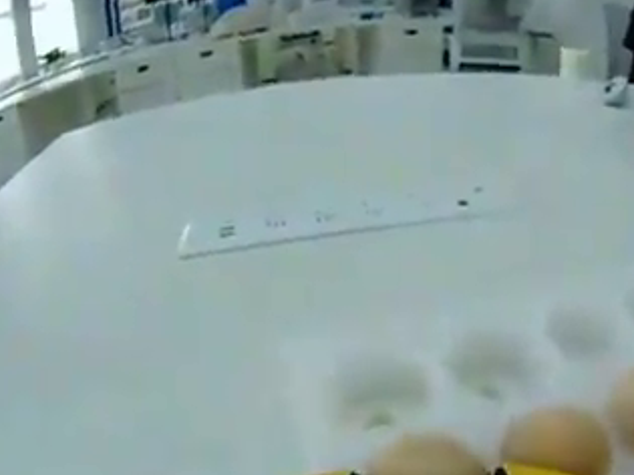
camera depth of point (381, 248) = 314 mm
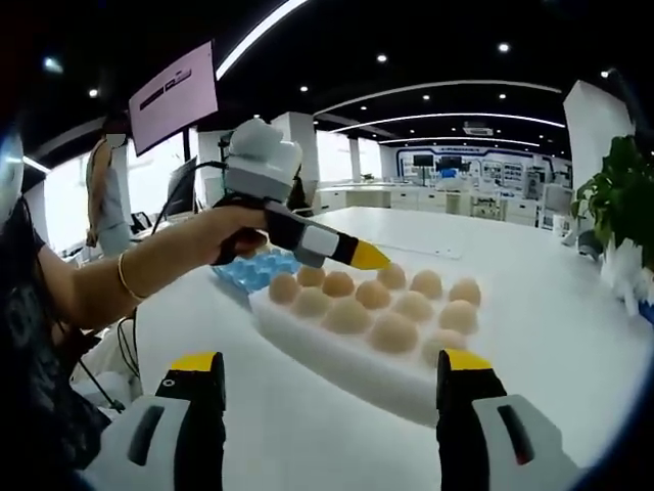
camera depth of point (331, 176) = 5314 mm
